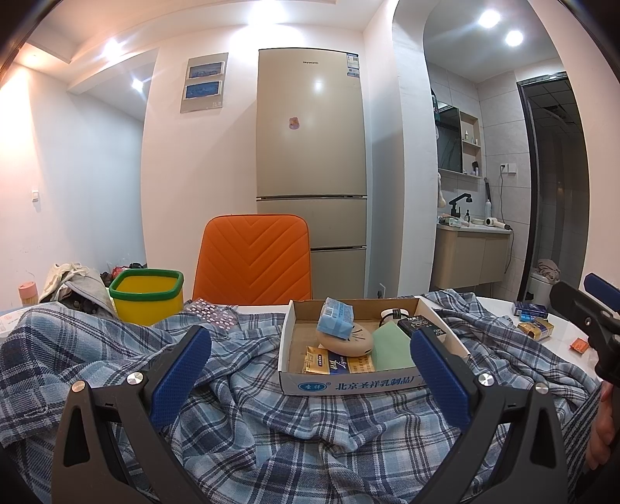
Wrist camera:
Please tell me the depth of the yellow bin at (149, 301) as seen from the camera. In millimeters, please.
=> approximately 313 millimeters
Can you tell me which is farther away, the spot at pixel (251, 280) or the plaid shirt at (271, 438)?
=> the spot at pixel (251, 280)
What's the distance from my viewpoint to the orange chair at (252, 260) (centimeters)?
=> approximately 68.4 centimeters
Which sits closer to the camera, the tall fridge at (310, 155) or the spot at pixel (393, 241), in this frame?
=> the tall fridge at (310, 155)
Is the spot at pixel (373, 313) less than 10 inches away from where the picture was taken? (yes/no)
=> no
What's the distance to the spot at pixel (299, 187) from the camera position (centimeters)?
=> approximately 104.0 centimeters
